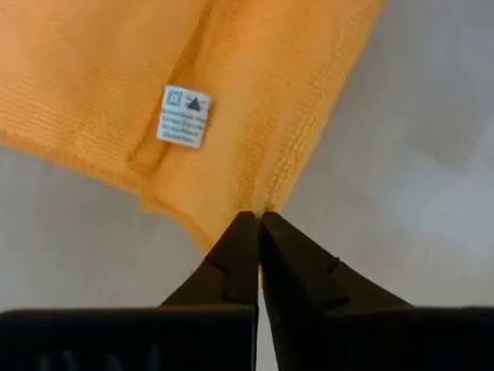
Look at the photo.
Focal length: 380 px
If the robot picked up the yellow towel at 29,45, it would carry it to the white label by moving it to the right in the frame.
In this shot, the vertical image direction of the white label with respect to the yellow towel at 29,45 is down.
